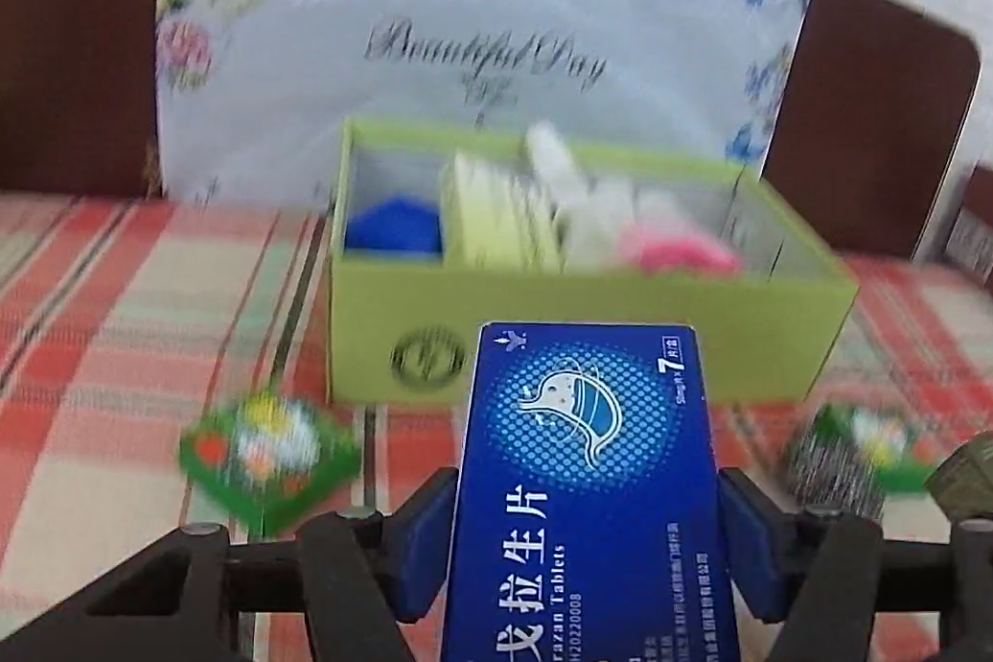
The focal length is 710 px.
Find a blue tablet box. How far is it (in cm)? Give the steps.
Position in the image: (591, 503)
Edges: (455, 511), (718, 503)
Size in the image = √((718 - 455)² + (511 - 503)²) = 263 px
Physical size ≈ 4.9 cm
Depth = focal length × physical size / size in the image = 710 × 4.9 / 263 = 13.2 cm
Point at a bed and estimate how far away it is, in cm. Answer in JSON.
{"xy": [53, 349], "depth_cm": 30.2}
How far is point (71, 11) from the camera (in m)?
0.369
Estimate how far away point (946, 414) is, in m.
0.445
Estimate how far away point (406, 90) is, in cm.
47.2
